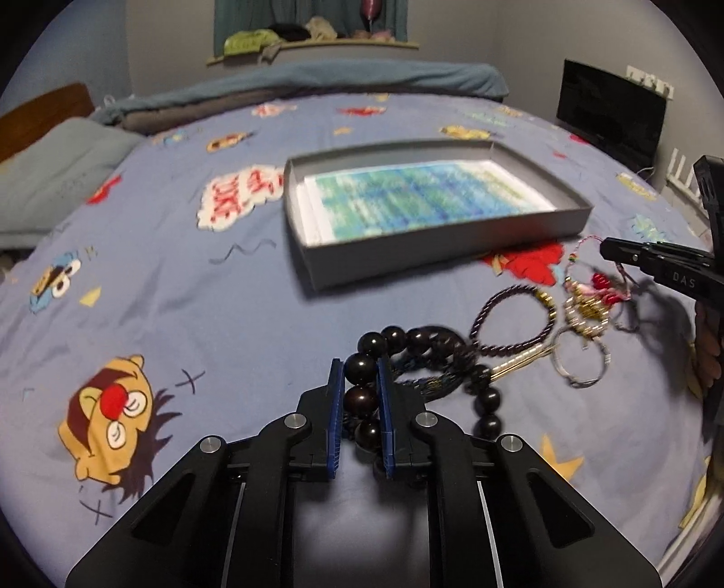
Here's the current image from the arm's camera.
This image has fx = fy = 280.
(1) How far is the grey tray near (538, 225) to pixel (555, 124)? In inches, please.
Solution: 71.5 in
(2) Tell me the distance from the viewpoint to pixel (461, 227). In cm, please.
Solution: 18.1 cm
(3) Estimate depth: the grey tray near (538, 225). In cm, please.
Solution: 20.1 cm
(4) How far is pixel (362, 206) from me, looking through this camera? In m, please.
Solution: 0.262 m
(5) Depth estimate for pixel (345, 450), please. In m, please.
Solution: 0.118 m
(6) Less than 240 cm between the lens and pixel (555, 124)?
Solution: Yes
